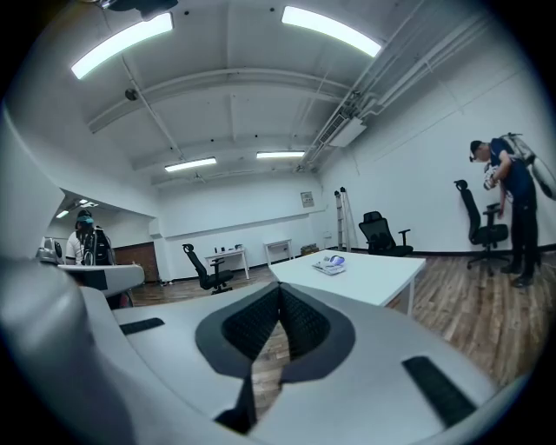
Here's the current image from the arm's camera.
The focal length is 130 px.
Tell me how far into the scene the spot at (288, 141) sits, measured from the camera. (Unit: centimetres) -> 312.2 centimetres.
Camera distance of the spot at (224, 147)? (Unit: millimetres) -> 2721 millimetres.
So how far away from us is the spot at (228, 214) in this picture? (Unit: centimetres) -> 382.9 centimetres.
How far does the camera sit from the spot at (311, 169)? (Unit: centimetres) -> 460.9 centimetres.
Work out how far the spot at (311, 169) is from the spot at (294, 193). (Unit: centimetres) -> 121.2 centimetres.
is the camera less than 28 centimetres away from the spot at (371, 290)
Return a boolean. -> False
